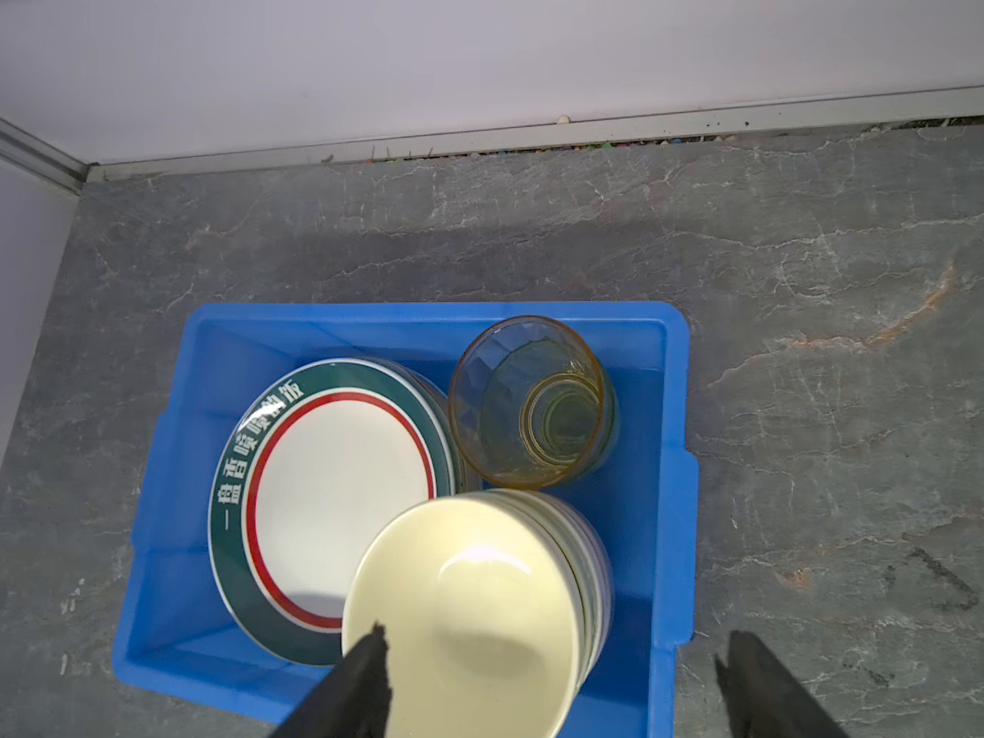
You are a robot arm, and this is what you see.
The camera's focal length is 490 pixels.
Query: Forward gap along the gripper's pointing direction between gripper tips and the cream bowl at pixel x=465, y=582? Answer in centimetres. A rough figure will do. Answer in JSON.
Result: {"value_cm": 12}
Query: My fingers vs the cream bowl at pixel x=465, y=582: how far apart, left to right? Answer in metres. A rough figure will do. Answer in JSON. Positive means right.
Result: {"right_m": -0.05}
